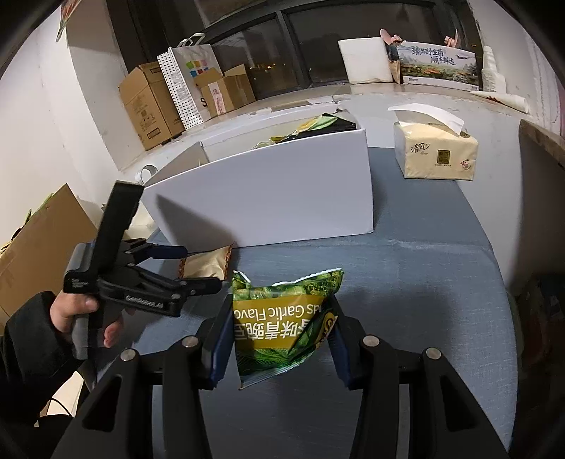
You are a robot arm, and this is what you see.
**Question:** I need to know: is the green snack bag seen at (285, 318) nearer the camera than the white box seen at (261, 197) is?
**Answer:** yes

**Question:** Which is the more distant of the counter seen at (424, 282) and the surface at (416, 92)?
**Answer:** the surface at (416, 92)

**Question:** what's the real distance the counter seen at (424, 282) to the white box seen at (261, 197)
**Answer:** 0.18 m

